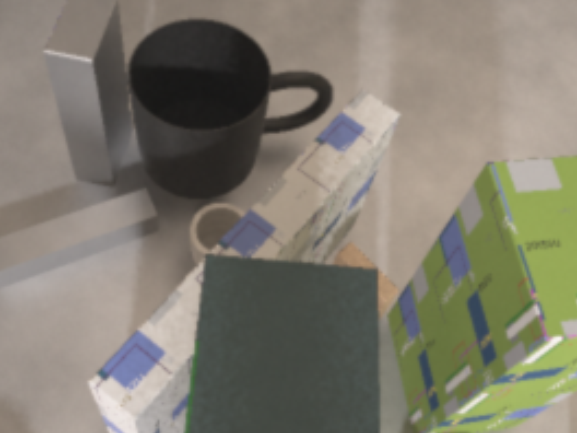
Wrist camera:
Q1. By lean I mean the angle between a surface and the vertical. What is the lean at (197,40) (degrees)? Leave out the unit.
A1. 1

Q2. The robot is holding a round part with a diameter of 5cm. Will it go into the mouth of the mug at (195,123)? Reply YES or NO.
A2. YES

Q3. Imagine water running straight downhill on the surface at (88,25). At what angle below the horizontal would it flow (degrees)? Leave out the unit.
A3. 0

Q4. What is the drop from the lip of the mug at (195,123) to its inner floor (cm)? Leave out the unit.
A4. 7

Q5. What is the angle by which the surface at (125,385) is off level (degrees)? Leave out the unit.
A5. 0

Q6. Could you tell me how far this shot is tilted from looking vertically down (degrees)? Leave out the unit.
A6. 28

